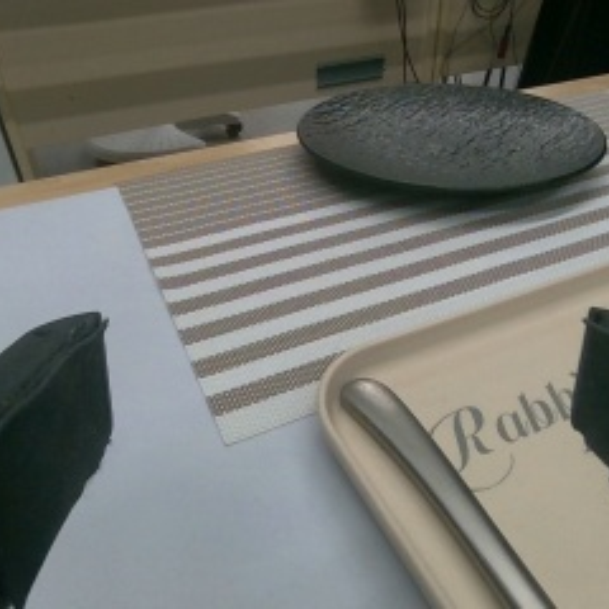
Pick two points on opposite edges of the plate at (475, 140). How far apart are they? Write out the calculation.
Physical span ≈ 19.9 cm
Edge pixels: (300, 123), (601, 153)
Span in pixels = √((601 - 300)² + (153 - 123)²) = 302 px
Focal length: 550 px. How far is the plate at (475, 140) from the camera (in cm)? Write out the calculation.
Distance from the camera = focal length · physical span / span in pixels = 550 · 19.9 / 302 = 36.2 cm
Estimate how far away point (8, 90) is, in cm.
121.3
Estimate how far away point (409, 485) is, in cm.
17.6
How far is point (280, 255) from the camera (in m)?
0.298
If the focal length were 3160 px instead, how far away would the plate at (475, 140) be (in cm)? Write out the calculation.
Distance from the camera = focal length · physical span / span in pixels = 3160 · 19.9 / 302 = 208.2 cm
